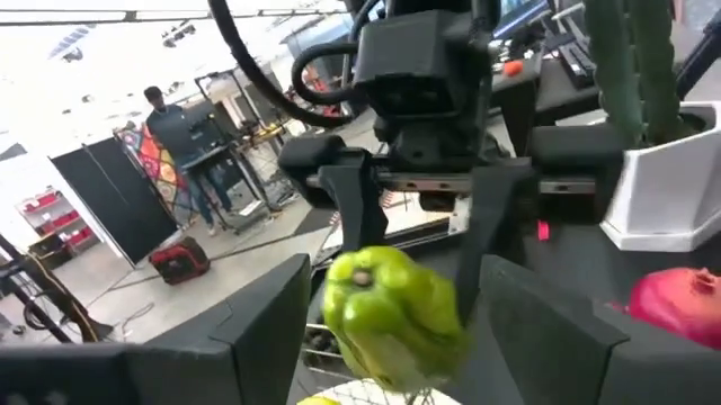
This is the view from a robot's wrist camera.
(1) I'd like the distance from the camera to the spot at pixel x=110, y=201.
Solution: 431 cm
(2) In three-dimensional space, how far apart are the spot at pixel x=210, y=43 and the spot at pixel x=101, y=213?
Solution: 254 cm
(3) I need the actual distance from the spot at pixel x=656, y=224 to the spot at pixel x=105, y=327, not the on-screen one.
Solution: 389 cm
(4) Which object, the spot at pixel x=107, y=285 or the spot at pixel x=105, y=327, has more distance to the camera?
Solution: the spot at pixel x=107, y=285
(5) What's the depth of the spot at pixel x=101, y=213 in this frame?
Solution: 424 cm
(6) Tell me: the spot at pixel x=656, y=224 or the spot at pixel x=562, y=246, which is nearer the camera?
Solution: the spot at pixel x=656, y=224
